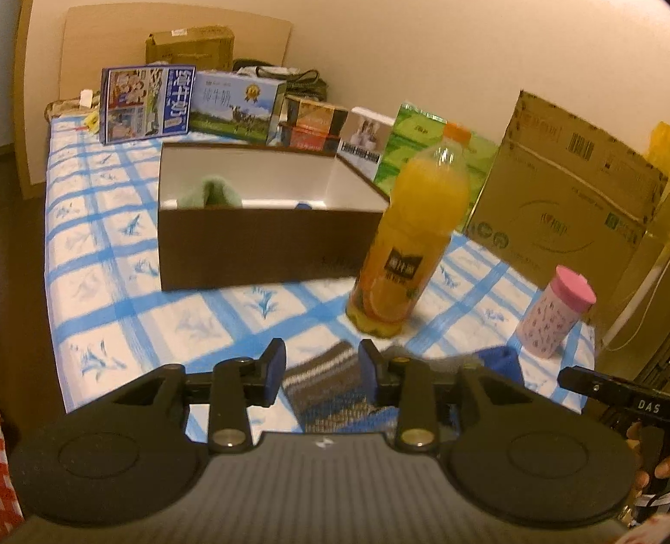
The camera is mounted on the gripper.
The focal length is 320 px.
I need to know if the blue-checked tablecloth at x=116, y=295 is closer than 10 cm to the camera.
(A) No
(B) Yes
(A)
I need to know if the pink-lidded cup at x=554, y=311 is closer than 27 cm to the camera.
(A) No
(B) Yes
(A)
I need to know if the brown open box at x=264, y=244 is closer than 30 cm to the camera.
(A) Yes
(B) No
(B)
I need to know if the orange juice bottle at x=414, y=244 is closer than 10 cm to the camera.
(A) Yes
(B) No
(B)
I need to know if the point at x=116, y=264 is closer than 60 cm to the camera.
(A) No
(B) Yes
(B)
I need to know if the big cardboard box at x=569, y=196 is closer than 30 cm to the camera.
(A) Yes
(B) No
(B)
